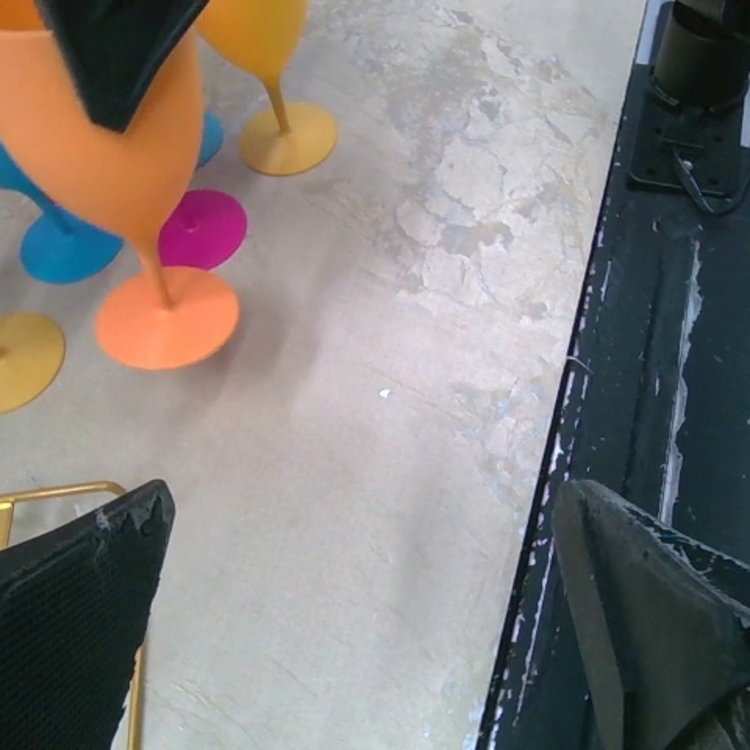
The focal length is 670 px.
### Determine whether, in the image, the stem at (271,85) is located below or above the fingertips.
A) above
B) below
A

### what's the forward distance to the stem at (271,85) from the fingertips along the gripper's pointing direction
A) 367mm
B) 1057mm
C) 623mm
A

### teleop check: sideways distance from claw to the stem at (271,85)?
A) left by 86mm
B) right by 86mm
A

